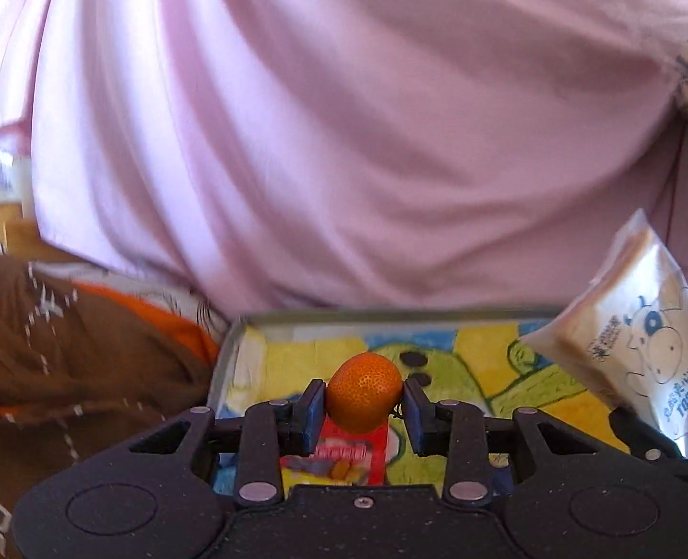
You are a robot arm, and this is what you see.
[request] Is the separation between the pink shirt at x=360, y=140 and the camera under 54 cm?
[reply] yes
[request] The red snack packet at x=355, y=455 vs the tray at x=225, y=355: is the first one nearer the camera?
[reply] yes
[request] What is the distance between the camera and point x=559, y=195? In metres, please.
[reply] around 0.284 m
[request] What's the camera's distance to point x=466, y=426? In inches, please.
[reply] around 3.4 in
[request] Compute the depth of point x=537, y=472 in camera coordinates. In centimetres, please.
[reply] around 5.7 cm
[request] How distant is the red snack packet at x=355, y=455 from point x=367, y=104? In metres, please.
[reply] around 0.274 m
